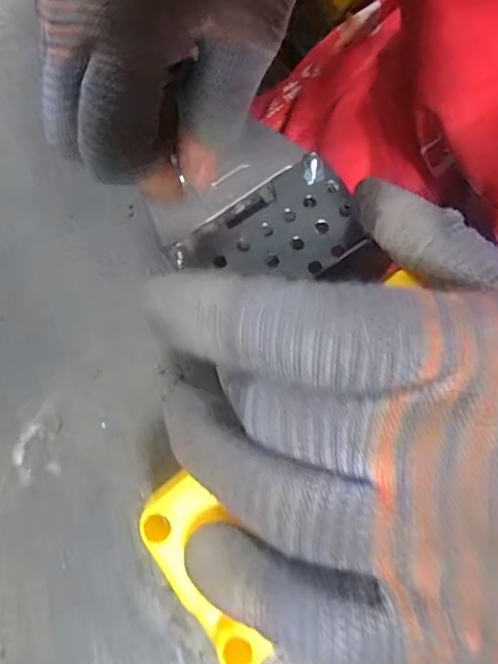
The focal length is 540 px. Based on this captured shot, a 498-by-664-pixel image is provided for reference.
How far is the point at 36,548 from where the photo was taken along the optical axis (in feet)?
0.66

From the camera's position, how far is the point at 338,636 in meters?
0.13

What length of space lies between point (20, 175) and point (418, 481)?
0.617ft

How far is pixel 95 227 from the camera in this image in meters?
0.21

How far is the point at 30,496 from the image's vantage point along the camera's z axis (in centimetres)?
20.1

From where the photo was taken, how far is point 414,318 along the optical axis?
117mm

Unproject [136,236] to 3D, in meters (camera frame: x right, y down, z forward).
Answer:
(-0.048, -0.042, 0.214)

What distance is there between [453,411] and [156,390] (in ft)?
0.38

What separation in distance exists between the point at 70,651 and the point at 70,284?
11.9 cm

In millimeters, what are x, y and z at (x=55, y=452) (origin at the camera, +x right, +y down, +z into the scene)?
(-72, 39, 203)

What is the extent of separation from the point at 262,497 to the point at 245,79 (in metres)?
0.12

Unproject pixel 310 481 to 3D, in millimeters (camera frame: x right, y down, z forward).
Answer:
(11, 27, 128)

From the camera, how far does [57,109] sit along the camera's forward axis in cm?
14.4

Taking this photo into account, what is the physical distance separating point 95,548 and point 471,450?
0.14 m

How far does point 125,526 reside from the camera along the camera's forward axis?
20.3 centimetres

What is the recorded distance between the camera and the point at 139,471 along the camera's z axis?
204 millimetres

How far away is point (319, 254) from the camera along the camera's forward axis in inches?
7.51
